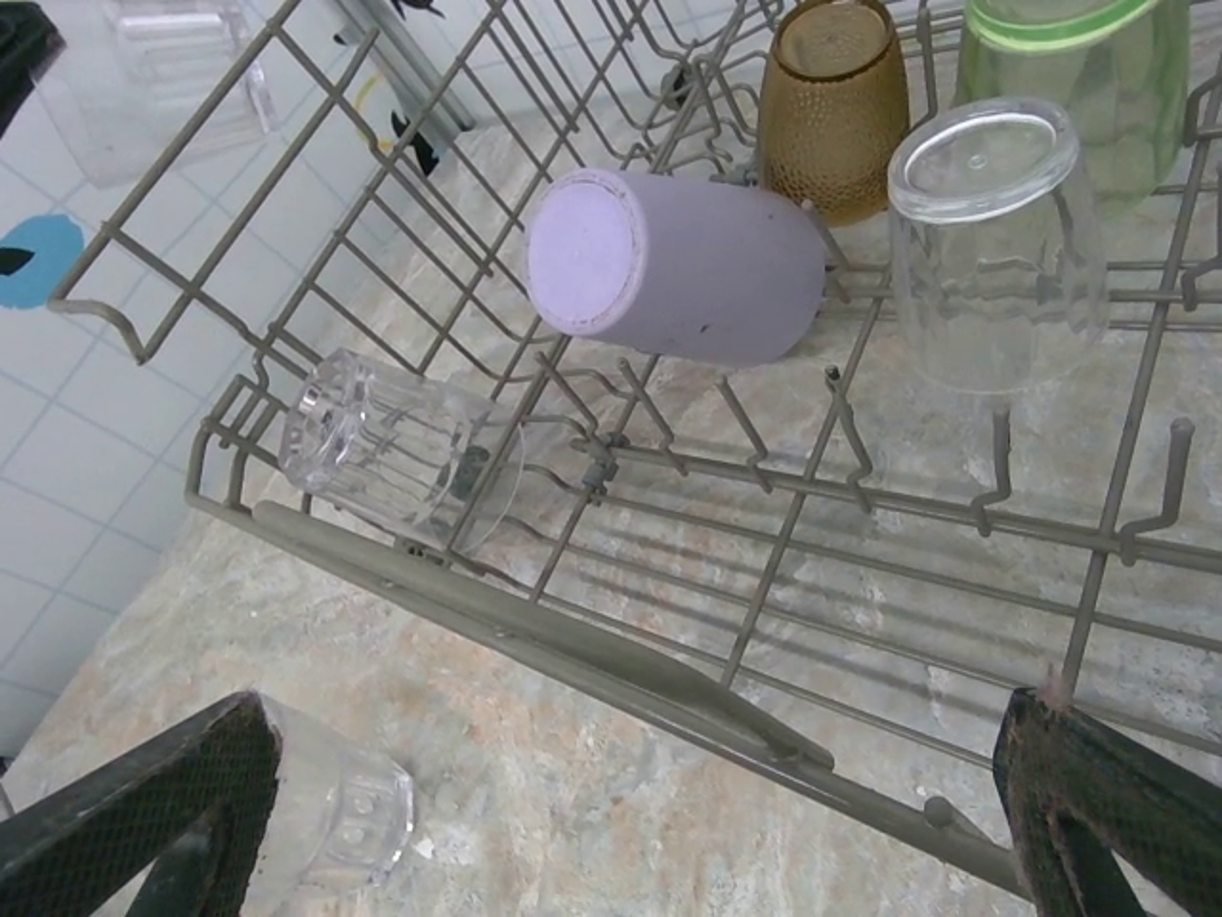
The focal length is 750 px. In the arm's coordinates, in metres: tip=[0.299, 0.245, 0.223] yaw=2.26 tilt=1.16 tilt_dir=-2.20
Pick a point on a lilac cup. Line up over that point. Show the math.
Lilac cup: at (678, 266)
Spot straight below the gripper: (951, 901)
Error right in the picture ≈ -0.025 m
Error up in the picture ≈ 0.190 m
Picture right, in the arm's axes = (cos(yaw), sin(yaw)) = (cos(2.26), sin(2.26)) = (-0.636, 0.772)
Picture up, in the arm's axes = (-sin(yaw), cos(yaw)) = (-0.772, -0.636)
Move = error right × picture right + error up × picture up = -0.025 × (-0.636, 0.772) + 0.190 × (-0.772, -0.636) = (-0.131, -0.140) m
Target = tip + move = (0.299, 0.245) + (-0.131, -0.140) = (0.168, 0.105) m
Length of the move = √((-0.131)² + (-0.140)²) = 0.192 m
Lined up before the move (within 0.02 m)? 0.192 ≥ 0.02, so no
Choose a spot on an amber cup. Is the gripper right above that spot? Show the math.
Amber cup: at (831, 86)
Spot straight below the gripper: (951, 901)
Error right in the picture ≈ 0.043 m (measured in the arm's xy plane; from this camera angle, the point appears left of the landing spot)
Error up in the picture ≈ 0.274 m
Picture right, in the arm's axes = (cos(yaw), sin(yaw)) = (cos(2.26), sin(2.26)) = (-0.636, 0.772)
Picture up, in the arm's axes = (-sin(yaw), cos(yaw)) = (-0.772, -0.636)
Move = error right × picture right + error up × picture up = 0.043 × (-0.636, 0.772) + 0.274 × (-0.772, -0.636) = (-0.239, -0.141) m
Target = tip + move = (0.299, 0.245) + (-0.239, -0.141) = (0.060, 0.104) m
Length of the move = √((-0.239)² + (-0.141)²) = 0.277 m
Lined up (within 0.02 m)? 0.277 ≥ 0.02, so no
